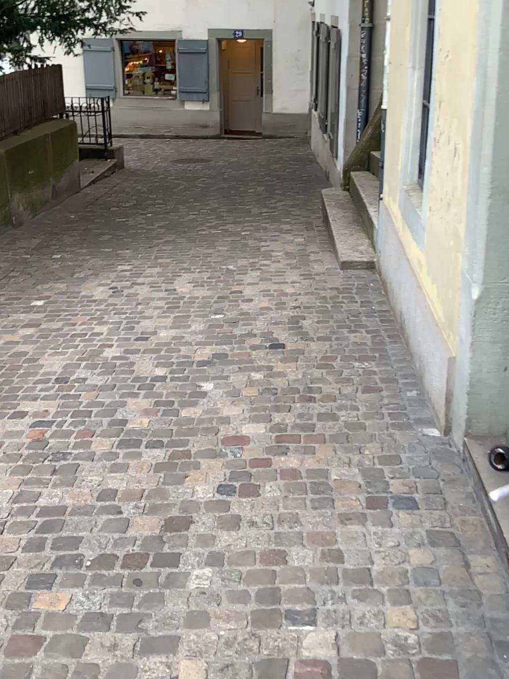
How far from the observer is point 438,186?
3.56 m

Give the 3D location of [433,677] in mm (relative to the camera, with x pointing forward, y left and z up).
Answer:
(2147, -447, -837)

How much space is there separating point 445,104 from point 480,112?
23.0 inches

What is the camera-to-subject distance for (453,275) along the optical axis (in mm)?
3382

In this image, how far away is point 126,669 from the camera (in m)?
2.23

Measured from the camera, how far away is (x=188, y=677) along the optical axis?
2.19 meters

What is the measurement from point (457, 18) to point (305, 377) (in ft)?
5.89

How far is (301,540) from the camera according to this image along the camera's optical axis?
2757 millimetres

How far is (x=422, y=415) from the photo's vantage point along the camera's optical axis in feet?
11.9

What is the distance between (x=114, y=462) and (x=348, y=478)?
0.93 metres

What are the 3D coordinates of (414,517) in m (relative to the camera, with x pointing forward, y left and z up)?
(2.86, -0.54, -0.60)

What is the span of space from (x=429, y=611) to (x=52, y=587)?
112 centimetres

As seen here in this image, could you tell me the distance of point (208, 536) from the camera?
2804 mm

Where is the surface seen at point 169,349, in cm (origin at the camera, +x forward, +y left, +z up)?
(455, 47, -5)

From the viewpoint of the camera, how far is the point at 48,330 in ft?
16.3

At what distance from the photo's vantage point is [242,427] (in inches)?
142
